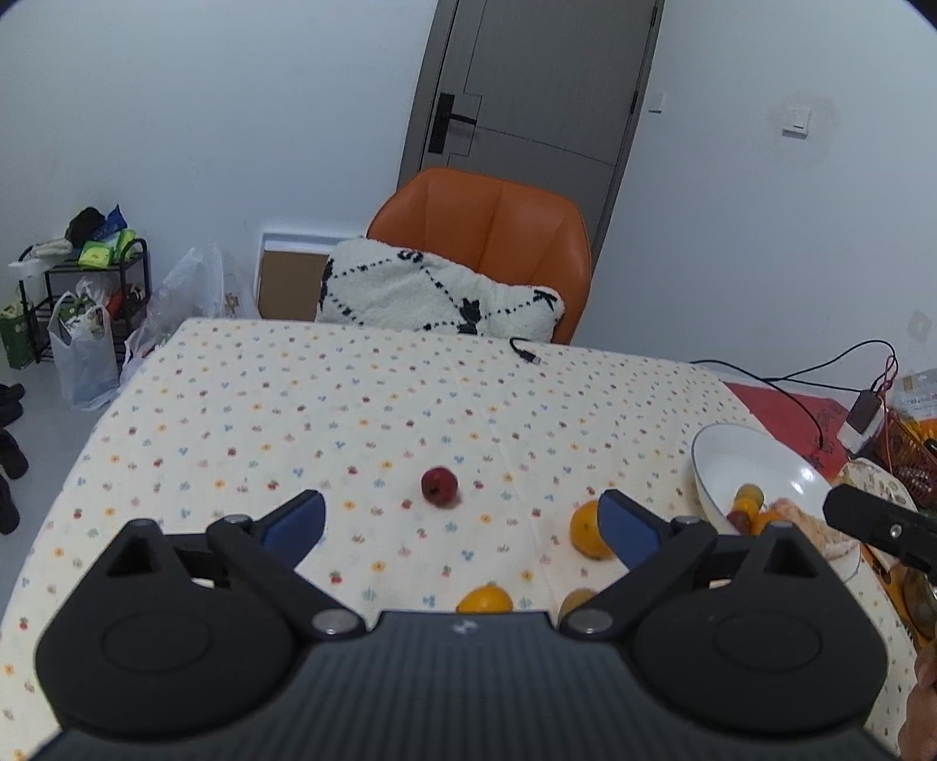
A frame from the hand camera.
Prompt: If the red fruit at [440, 484] and the small orange at [584, 524] swapped places, which way would the small orange at [584, 524] have to move across the image, right or left?
(A) right
(B) left
Response: (B) left

Prompt: To move the red fruit at [440, 484] onto the spot of the small orange at [584, 524] by the shortest path, which way does it go in the image, right or left?
(A) left
(B) right
Response: (B) right

Prompt: Which side of the image, left or right, is nearer to the white plate at [730, 455]?
(A) right
(B) left
Response: (A) right

